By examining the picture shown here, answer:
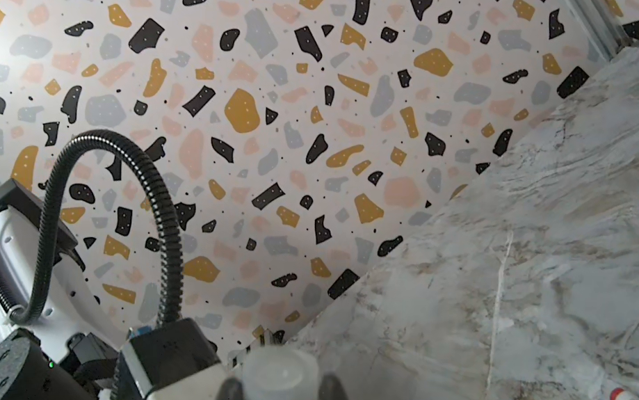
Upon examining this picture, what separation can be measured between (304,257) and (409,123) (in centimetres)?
27.4

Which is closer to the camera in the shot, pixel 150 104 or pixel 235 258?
pixel 150 104

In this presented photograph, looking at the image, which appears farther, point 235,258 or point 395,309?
point 235,258

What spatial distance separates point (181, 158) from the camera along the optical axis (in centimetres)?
74.0

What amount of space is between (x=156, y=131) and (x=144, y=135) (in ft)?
0.064

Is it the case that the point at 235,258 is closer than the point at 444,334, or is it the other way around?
the point at 444,334

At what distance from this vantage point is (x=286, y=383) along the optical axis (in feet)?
0.291

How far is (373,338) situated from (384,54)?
40.6 cm

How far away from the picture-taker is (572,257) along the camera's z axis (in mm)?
514

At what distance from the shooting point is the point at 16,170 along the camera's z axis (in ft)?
2.295

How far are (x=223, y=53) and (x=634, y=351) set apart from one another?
0.600 m

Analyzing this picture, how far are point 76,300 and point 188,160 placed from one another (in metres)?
0.324

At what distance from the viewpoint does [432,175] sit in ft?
2.662

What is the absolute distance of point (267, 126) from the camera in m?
0.751

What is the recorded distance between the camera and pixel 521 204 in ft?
2.069

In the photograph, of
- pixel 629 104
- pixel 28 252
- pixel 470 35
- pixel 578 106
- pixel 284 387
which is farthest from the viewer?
pixel 470 35

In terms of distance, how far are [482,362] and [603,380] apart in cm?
10.8

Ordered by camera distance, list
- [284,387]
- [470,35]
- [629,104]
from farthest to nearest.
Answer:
[470,35] → [629,104] → [284,387]

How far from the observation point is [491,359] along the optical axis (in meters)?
0.489

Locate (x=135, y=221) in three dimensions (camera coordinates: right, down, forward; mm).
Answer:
(-302, 31, 750)

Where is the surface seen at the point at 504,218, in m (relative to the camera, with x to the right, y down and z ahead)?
(0.233, 0.018, 0.629)

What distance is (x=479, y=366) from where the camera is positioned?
0.493 metres

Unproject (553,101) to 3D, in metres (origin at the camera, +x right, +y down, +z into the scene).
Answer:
(0.393, -0.160, 0.816)
